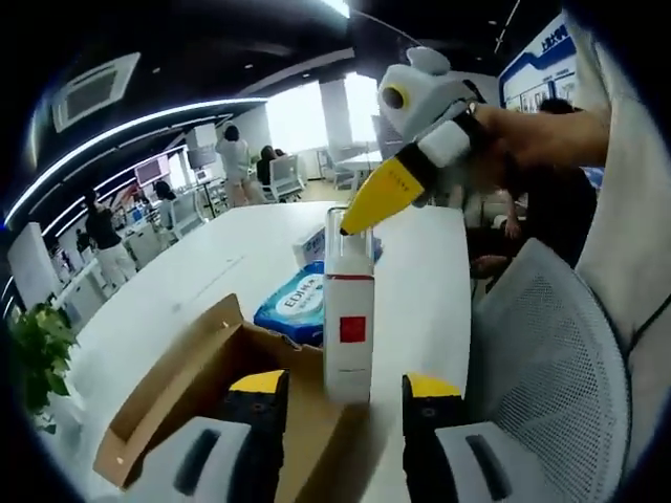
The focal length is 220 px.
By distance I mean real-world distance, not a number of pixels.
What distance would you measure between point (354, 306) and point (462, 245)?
1.510ft

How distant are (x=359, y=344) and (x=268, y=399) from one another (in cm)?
6.0

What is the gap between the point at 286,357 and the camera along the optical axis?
235 millimetres

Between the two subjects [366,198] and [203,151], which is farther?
[203,151]

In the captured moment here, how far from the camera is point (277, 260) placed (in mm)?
531

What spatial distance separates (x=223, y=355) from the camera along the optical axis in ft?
0.680

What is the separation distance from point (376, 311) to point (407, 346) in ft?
0.269

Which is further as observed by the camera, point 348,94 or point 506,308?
point 348,94

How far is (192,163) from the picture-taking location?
248.9 centimetres

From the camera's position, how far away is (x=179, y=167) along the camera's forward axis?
11.960 ft

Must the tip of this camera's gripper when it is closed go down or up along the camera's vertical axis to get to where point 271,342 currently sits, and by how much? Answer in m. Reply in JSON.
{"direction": "down", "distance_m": 0.027}

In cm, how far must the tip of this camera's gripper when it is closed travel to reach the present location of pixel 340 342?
1.2

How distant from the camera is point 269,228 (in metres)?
0.717

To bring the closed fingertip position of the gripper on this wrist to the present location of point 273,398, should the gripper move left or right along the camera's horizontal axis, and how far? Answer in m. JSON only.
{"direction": "left", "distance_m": 0.027}

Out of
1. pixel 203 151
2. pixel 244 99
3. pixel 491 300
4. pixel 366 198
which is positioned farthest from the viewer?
pixel 244 99

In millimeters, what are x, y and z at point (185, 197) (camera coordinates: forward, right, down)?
(1975, -1887, -879)

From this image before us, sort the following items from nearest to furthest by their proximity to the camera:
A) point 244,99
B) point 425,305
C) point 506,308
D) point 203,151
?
point 506,308, point 425,305, point 203,151, point 244,99

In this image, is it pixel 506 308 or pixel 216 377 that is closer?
pixel 216 377

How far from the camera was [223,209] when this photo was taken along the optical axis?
349.9 centimetres

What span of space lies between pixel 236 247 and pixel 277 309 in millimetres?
413

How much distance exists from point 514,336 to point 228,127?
3.607 meters

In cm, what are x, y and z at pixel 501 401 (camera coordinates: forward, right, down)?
(16.7, 17.2, 14.3)

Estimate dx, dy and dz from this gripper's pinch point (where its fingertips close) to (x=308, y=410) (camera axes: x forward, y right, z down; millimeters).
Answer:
(98, -41, 112)

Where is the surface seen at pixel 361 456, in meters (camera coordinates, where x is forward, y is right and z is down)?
(0.171, 0.016, 0.192)

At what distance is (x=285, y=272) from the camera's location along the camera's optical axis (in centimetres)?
47.8

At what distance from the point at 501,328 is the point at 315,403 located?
0.257 metres

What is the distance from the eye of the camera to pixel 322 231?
0.494 meters
